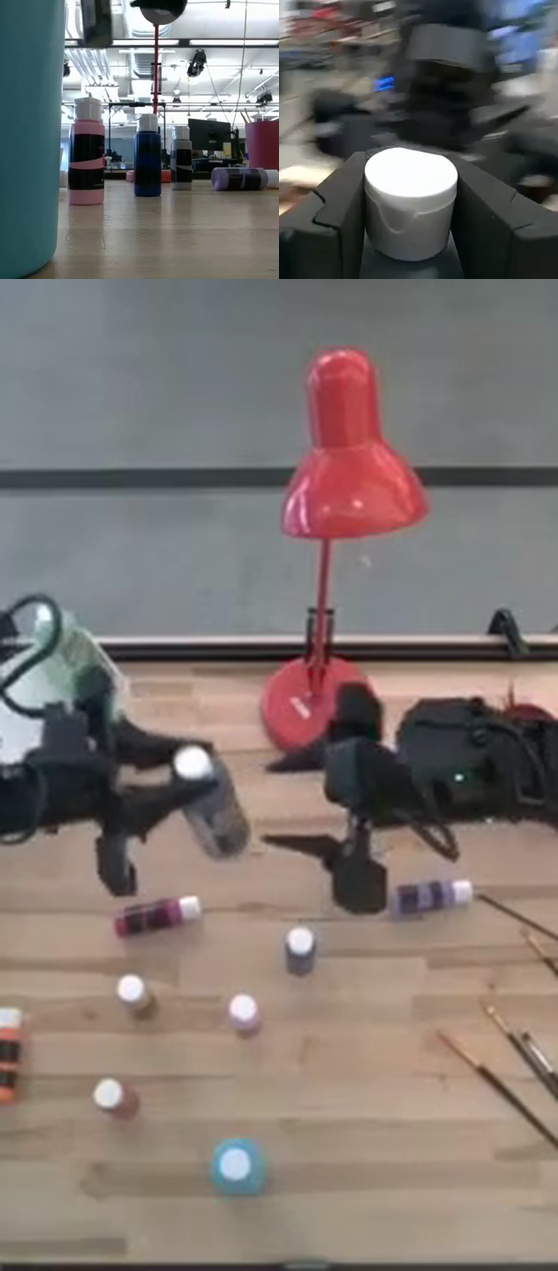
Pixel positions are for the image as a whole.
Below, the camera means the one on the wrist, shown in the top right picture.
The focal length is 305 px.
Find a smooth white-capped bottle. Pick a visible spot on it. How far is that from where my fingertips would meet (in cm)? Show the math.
Where the fingertips would meet: pixel (405, 166), depth ≈ 11.0 cm
Smooth white-capped bottle: pixel (409, 200), depth ≈ 7.7 cm
Forward = object depth − fingertip depth = 7.7 − 11.0 = -3.3 cm
Right of the fingertips ≈ -0.2 cm
Down from the fingertips ≈ 0.3 cm
Distance = √(forward² + right² + down²) = √((-3.3)² + (-0.2)² + 0.3²) = 3.3 cm
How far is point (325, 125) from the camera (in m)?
0.226
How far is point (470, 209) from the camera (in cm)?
8.0
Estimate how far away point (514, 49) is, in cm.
105.5
